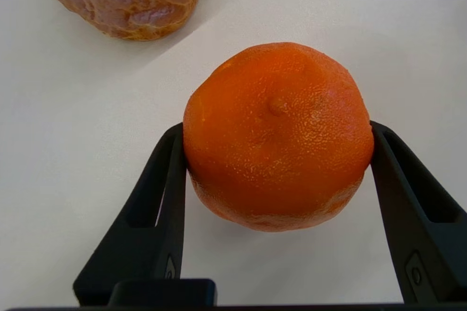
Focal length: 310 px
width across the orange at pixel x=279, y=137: 6 cm
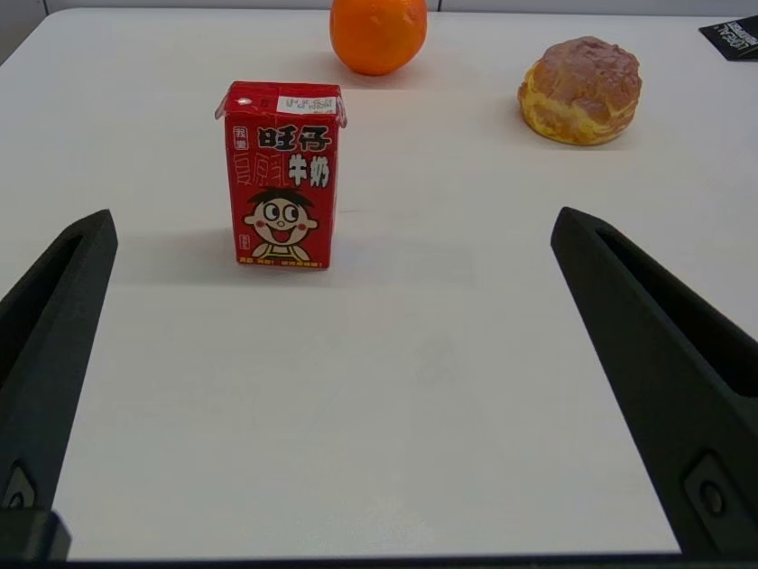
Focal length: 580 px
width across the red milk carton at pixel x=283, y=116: 5 cm
